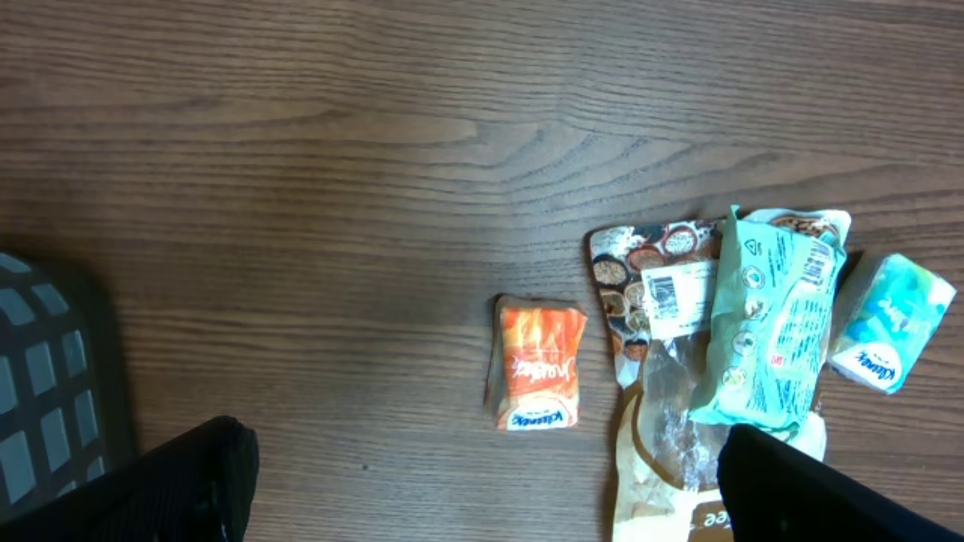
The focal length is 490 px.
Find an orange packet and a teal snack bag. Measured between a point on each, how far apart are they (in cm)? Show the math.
Orange packet: at (539, 324), depth ≈ 27.4 cm
Teal snack bag: at (780, 256), depth ≈ 26.2 cm
Offset in the image plane ≈ 13.4 cm
Depth offset = 27.4 - 26.2 = 1.2 cm
Total distance = √(offset in the image plane² + depth offset²) = √(13.4² + 1.2²) = 13.5 cm
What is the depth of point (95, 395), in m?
0.250
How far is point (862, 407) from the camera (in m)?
0.327
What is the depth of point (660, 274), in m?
0.277
